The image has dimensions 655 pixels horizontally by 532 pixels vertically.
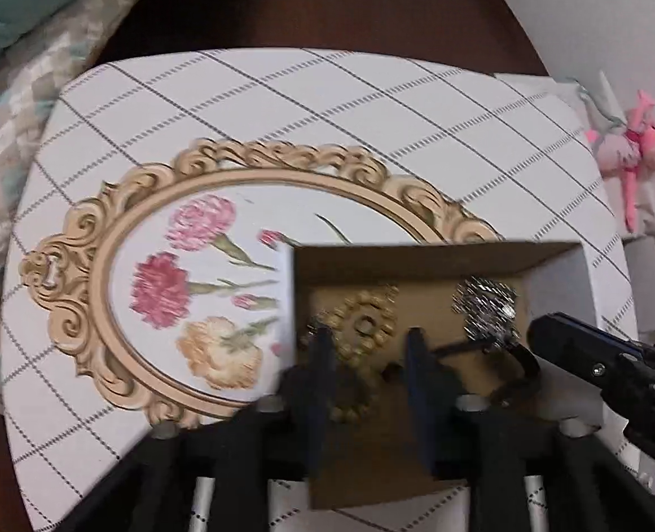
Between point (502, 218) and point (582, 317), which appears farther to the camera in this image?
point (502, 218)

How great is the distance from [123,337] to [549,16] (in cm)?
132.5

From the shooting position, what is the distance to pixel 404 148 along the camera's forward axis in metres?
0.252

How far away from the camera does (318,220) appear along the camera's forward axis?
0.230 m

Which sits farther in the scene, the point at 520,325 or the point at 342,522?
the point at 520,325

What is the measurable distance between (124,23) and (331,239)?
1205mm

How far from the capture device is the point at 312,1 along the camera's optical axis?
2.942 ft

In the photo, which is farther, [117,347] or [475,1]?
[475,1]

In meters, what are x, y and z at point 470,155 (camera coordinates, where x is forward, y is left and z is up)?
(0.259, -0.117, 0.091)

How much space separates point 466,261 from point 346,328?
0.083 meters

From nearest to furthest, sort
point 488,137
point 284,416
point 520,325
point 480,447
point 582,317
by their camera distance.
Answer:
point 480,447, point 284,416, point 582,317, point 520,325, point 488,137

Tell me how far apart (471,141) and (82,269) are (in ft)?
1.062

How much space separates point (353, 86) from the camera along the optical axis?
0.863 feet

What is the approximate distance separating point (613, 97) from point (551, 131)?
58.8 cm

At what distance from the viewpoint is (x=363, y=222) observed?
23.3cm

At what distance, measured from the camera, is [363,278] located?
0.209 meters

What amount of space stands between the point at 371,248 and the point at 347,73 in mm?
193

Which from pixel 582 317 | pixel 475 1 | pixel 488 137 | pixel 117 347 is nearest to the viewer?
pixel 582 317

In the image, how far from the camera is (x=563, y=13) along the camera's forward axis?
66.6 cm

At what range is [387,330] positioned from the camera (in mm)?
211

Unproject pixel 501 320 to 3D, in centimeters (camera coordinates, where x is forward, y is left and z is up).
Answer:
(21.7, -12.0, -3.9)

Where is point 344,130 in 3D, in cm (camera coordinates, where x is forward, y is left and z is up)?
(25.1, -1.2, 10.4)

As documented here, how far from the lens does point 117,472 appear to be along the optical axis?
6.1 cm
